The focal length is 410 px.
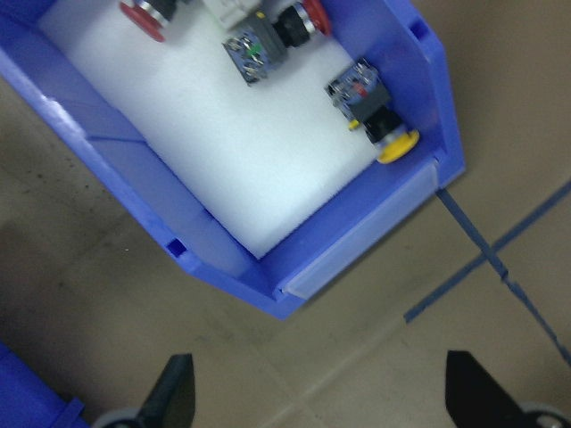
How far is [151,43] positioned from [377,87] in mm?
190

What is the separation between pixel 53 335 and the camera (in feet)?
1.287

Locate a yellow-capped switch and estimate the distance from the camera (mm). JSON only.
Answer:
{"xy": [378, 125], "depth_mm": 321}

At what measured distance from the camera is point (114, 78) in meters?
0.343

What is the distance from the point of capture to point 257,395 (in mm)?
411

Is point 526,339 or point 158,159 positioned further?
point 526,339

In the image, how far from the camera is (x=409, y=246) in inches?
15.55

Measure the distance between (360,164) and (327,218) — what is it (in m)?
0.060

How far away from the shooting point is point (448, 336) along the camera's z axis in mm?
411

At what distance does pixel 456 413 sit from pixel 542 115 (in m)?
0.341

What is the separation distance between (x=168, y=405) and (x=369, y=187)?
0.253 m

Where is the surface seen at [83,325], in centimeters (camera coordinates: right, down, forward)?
(-19.6, 10.7, 39.2)

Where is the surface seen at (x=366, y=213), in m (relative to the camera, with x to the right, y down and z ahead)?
(0.059, 0.000, 0.314)

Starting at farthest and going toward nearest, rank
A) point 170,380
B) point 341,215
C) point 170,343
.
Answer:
point 170,343 → point 341,215 → point 170,380

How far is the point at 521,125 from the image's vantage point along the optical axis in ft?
1.251

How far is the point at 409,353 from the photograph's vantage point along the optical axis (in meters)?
0.412

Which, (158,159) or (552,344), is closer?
(158,159)

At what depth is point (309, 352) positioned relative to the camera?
40.7 centimetres
